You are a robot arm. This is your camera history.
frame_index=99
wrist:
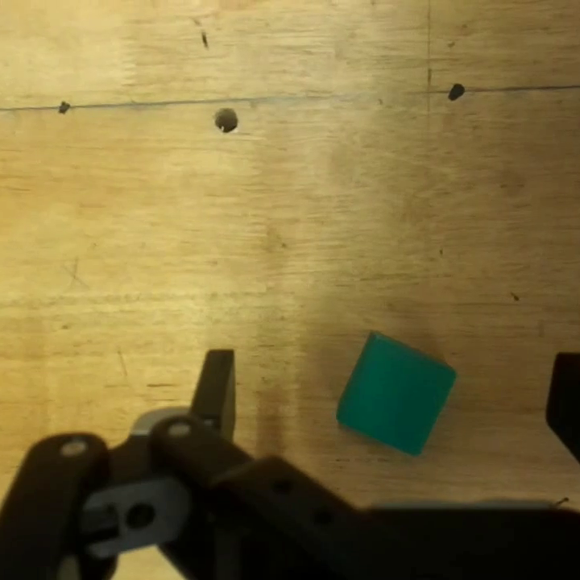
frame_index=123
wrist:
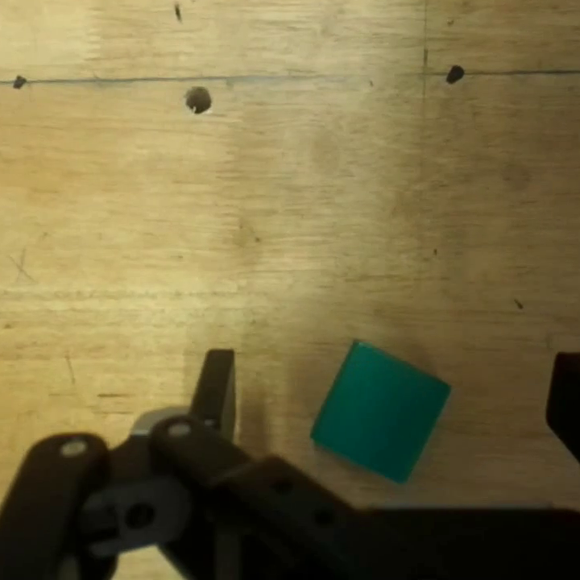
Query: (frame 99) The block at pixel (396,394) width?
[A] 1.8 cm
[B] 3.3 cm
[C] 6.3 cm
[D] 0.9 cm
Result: B
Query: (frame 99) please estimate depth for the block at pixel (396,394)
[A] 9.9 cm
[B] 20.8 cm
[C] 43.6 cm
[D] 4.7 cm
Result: B
